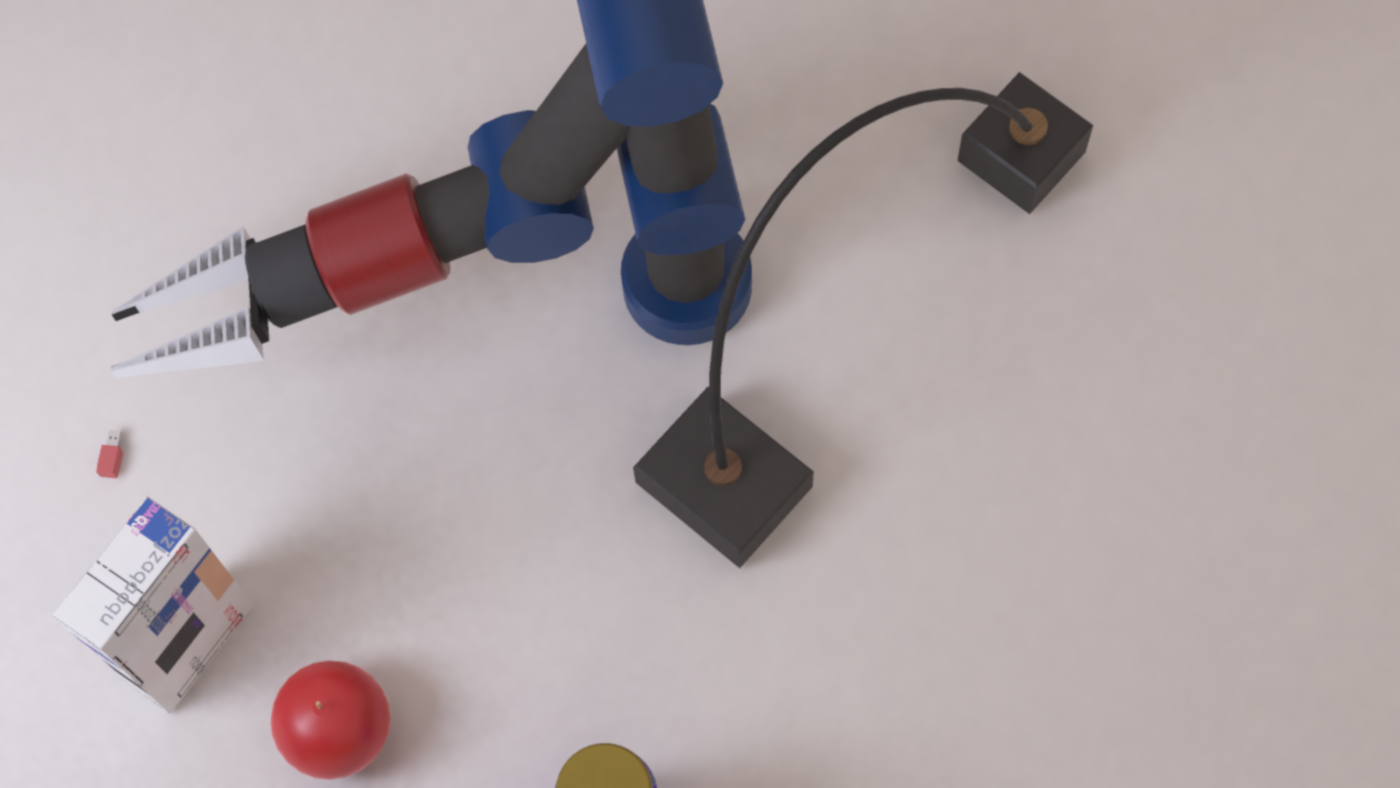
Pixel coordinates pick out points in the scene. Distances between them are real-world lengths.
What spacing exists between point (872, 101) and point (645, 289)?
234mm

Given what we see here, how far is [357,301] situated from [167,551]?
0.690 feet

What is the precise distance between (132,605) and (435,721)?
0.238 m

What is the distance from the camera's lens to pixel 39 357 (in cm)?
162.1

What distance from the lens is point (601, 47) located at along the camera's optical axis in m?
1.268

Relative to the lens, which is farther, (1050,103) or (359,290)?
(1050,103)

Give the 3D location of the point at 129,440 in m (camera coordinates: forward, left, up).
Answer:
(1.597, 0.398, -0.032)

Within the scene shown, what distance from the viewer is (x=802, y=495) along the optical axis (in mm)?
1560

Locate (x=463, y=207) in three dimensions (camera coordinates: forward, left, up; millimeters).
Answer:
(1473, 152, 120)

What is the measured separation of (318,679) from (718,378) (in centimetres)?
32.1

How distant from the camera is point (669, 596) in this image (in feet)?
5.074

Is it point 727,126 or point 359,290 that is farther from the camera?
point 727,126

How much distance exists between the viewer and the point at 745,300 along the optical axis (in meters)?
1.598

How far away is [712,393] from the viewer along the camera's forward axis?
1450 millimetres

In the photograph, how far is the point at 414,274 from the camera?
1479 mm

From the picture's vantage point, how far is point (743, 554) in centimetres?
153.0

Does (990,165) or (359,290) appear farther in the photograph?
(990,165)
